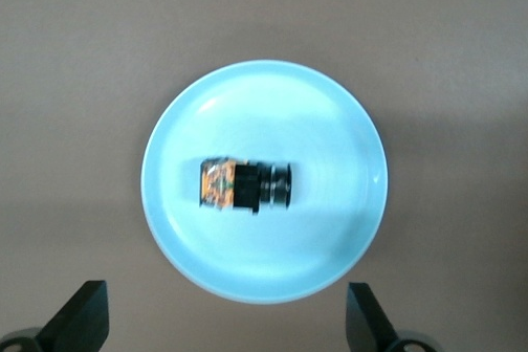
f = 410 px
my fingertips and the orange switch at pixel (246,185): how far apart? I need it in inches. Just the number. Answer: 5.3
Tell me if the tool tip is pointed at the blue plate at pixel (333,242) with no more than 2 in of miss. Yes or no? Answer: No.
How much does the wrist need to advance for the fingertips to be even with the blue plate at pixel (333,242)? I need it in inches. Just the number. Answer: 6.2
